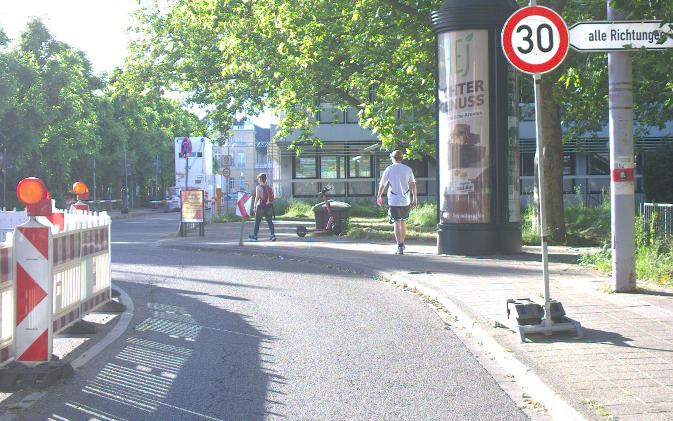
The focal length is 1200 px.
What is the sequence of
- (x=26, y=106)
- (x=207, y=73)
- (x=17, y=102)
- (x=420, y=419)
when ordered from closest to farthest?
(x=420, y=419) < (x=207, y=73) < (x=17, y=102) < (x=26, y=106)

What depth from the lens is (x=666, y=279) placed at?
15.1 m

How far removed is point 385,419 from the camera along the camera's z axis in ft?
25.5

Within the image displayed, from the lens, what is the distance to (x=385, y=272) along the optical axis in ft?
60.8

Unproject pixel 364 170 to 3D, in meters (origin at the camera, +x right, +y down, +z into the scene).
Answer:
(1.56, -1.81, 61.35)

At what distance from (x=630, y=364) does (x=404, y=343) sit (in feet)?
8.85

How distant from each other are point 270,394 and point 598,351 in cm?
286

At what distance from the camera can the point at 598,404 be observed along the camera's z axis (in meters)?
7.51

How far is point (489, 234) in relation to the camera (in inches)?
833

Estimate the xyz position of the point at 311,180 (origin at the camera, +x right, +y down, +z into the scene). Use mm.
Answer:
(-1152, -1326, 61209)

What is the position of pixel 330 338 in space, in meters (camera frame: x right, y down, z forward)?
(-0.04, 1.26, 11.53)

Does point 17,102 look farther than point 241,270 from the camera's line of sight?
Yes

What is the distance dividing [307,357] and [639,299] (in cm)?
468

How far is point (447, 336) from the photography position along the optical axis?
11732 mm

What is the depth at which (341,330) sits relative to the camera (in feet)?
40.6

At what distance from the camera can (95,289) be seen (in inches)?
493

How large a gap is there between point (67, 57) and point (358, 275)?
46666mm

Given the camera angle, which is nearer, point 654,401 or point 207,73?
point 654,401

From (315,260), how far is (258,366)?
39.6 ft

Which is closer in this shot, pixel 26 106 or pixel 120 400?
pixel 120 400

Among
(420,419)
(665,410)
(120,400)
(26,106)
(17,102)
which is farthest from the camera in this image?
(26,106)

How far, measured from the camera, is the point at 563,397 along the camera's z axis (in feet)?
25.8

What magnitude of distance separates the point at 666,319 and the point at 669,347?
177cm
